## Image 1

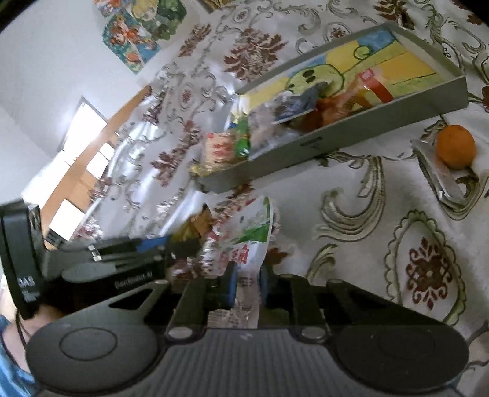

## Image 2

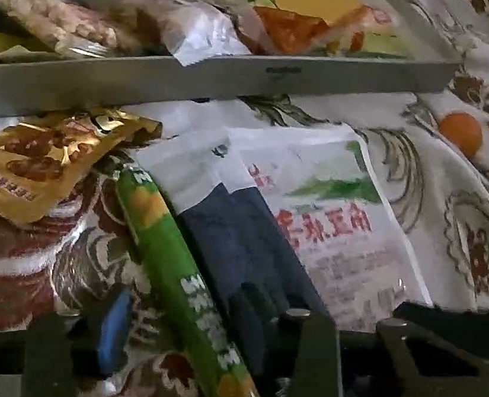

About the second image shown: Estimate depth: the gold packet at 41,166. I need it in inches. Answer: Roughly 6.7 inches.
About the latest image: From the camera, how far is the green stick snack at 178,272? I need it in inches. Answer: I'd estimate 6.4 inches.
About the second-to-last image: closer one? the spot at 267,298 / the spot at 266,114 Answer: That's the spot at 267,298.
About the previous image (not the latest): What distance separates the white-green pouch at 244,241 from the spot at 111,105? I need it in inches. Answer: 61.0 inches
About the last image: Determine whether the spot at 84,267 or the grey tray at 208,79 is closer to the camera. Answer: Looks like the spot at 84,267.
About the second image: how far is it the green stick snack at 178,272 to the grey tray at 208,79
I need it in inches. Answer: The distance is about 4.8 inches.
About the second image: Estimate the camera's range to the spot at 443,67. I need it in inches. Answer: I'd estimate 12.6 inches.
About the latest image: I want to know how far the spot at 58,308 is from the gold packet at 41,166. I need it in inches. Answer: Estimated: 2.5 inches.
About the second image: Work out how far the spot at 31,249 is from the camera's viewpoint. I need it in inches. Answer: It's 5.8 inches away.
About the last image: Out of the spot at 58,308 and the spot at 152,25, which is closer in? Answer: It's the spot at 58,308.
